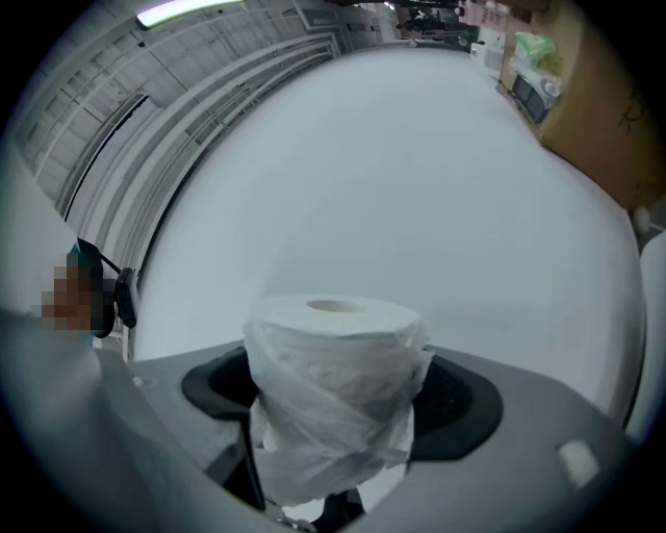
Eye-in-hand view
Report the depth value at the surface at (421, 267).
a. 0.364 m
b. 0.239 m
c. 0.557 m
b
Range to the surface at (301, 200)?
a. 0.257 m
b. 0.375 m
b
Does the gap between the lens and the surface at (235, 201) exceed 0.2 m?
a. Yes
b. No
a
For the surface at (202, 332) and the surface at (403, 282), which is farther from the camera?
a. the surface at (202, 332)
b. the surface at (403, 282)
a
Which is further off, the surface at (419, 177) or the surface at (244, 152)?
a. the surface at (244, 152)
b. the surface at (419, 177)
a
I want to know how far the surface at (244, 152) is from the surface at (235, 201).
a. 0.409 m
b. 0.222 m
a
